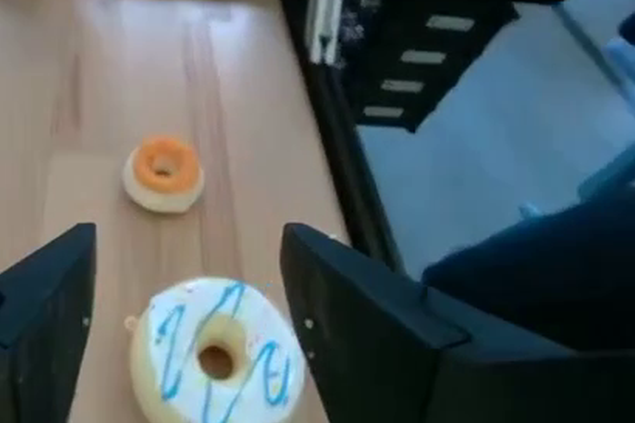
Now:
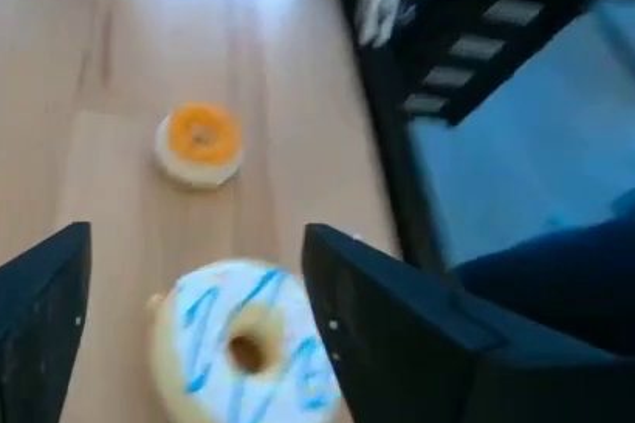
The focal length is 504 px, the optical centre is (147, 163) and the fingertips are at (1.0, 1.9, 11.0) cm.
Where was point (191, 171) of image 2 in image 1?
[158, 199]
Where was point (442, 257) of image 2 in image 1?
[394, 263]
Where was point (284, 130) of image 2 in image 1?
[242, 154]
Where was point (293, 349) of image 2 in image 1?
[255, 353]
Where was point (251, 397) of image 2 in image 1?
[220, 399]
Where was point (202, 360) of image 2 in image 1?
[174, 370]
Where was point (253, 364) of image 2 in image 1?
[220, 370]
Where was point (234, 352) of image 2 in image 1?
[202, 361]
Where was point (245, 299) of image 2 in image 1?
[210, 312]
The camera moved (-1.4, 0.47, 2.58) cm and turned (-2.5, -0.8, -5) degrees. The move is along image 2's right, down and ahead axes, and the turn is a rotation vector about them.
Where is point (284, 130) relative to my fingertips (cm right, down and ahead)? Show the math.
Match in image 1: (242, 154)
Lens distortion: small
With the camera's turn undone = (242, 154) rotated by (2.5, 0.8, 5) degrees = (251, 141)
Shift in x = 251 − 284 = -33 px
Pixels from centre = 251 − 147 = 104 px
Depth = (focal length × move right − pixels from centre × move ahead) ÷ shift = (504 × (-1.4) − 104 × 2.58) ÷ (-33) = (-705.6 − 268.32) ÷ (-33) = -973.92 ÷ (-33) = 29.5 cm
Right of the camera = (x − centre x) × depth ÷ focal length = (284 − 147) × 29.5 ÷ 504 = 8.0 cm
Down from the camera = (y − centre y) × depth ÷ focal length = (130 − 163) × 29.5 ÷ 504 = -1.9 cm
Offset = (right, down, depth) − fingertips = (8.0, -1.9, 29.5) − (1.0, 1.9, 11.0) = (7.0, -3.8, 18.5) cm
Between the fingers? no
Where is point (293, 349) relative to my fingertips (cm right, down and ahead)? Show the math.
Match in image 1: (255, 353)
Lens distortion: small
With the camera's turn undone = (255, 353) rotated by (2.5, 0.8, 5) degrees = (245, 338)
Shift in x = 245 − 293 = -48 px
Pixels from centre = 245 − 147 = 98 px
Depth = (focal length × move right − pixels from centre × move ahead) ÷ shift = (504 × (-1.4) − 98 × 2.58) ÷ (-48) = (-705.6 − 252.84) ÷ (-48) = -958.44 ÷ (-48) = 20.0 cm
Right of the camera ≈ 5.9 cm
Down from the camera ≈ 7.5 cm
Offset = (right, down, depth) − fingertips = (5.9, 7.5, 20.0) − (1.0, 1.9, 11.0) = (4.9, 5.6, 9.0) cm
Between the fingers? no
